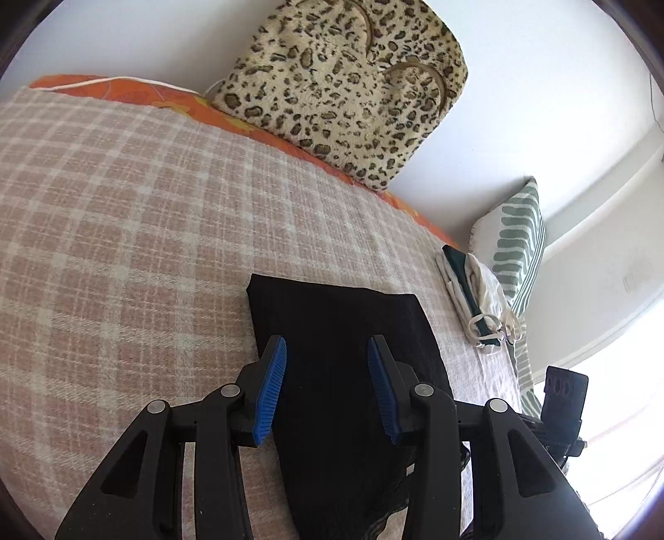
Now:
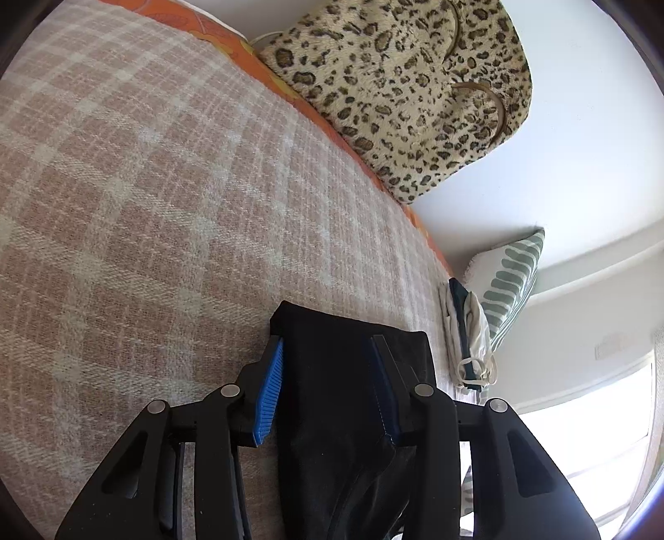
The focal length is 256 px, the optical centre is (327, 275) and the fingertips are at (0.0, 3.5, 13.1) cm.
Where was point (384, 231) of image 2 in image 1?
[356, 217]
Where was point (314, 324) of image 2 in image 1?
[287, 291]
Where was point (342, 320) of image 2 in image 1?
[315, 285]
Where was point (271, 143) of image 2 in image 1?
[234, 172]
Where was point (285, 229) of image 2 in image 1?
[253, 230]
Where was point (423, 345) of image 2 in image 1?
[408, 304]
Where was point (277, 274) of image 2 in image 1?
[250, 260]
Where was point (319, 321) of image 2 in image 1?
[292, 289]
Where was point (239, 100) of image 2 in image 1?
[202, 147]
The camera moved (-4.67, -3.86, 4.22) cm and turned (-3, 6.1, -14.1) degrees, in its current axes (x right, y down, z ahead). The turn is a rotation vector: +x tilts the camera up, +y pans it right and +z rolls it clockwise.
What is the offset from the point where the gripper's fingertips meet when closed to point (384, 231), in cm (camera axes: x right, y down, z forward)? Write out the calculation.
Same point in image 1: (356, 217)
Lens distortion: small
Corrected for the turn = (356, 217) rotated by (3, -6.1, 14.1) degrees = (344, 209)
Disparity in x = 344 - 384 = -40 px
Pixels from centre = 344 - 327 = 17 px
Depth = (focal length · move right - pixels from centre · move ahead) / disparity = (256 · (-4.67) - 17 · 4.22) / (-40) = (-1195.52 - 71.74) / (-40) = -1267.26 / (-40) = 31.7 cm
Right of the camera ≈ 7.3 cm
Down from the camera ≈ -5.7 cm
From the fingertips = (right, down, depth) - fingertips = (7.3, -5.7, 31.7) - (0.0, 3.5, 13.1) = (7.3, -9.2, 18.6) cm
Between the fingers? no
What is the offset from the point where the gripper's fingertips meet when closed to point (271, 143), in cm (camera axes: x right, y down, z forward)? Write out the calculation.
Same point in image 1: (234, 172)
Lens distortion: too large to triangulate
Estimated depth ≈ 18.0 cm
Right of the camera ≈ -4.4 cm
Down from the camera ≈ -10.4 cm
From the fingertips = (right, down, depth) - fingertips = (-4.4, -10.4, 18.0) - (0.0, 3.5, 13.1) = (-4.4, -13.9, 4.9) cm
Between the fingers? no
